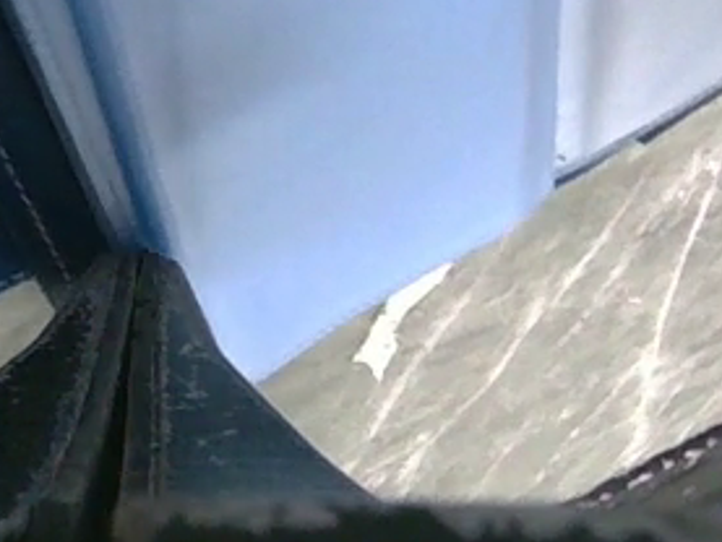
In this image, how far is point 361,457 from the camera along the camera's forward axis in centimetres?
24.3

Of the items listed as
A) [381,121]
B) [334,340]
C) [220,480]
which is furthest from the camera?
[334,340]

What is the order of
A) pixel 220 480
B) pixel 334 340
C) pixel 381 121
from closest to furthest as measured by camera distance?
pixel 220 480
pixel 381 121
pixel 334 340

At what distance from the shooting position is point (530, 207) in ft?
0.609

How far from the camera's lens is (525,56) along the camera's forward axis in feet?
0.514

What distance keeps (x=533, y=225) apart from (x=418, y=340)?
30mm

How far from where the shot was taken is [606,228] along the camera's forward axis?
0.753 feet

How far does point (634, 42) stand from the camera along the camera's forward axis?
0.178 metres

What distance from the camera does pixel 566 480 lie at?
0.322m

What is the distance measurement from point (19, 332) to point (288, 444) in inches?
3.09

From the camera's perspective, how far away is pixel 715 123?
8.85 inches

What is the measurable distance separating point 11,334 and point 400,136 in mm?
60

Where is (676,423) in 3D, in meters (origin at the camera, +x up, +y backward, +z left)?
(-0.041, -0.335, -0.085)

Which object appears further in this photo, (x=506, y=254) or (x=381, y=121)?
(x=506, y=254)

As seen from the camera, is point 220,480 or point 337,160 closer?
point 220,480

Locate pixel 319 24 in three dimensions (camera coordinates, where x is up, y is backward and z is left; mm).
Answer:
(28, -128, 5)

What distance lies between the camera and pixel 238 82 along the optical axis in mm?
127

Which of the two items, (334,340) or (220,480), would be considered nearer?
(220,480)

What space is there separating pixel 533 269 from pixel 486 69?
7.9 cm

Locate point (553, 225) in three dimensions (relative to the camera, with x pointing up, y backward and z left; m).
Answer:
(0.009, -0.218, -0.035)

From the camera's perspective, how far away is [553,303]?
24.0 centimetres

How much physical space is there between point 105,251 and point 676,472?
0.269 meters

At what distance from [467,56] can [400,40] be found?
14mm
